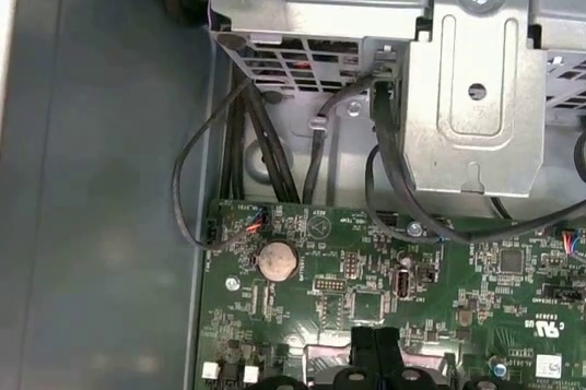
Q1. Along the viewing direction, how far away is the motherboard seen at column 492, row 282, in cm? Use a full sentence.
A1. The camera is separated from the motherboard seen at column 492, row 282 by 22.7 cm.

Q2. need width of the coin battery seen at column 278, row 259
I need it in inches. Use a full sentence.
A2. Measured across, the coin battery seen at column 278, row 259 comes to 0.8 in.

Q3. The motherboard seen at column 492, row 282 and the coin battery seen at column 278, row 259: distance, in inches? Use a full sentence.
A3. The Euclidean distance from the motherboard seen at column 492, row 282 to the coin battery seen at column 278, row 259 measures 4.4 in.

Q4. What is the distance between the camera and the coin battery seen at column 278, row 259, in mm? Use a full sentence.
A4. The z-distance from the camera to the coin battery seen at column 278, row 259 is 224 mm.

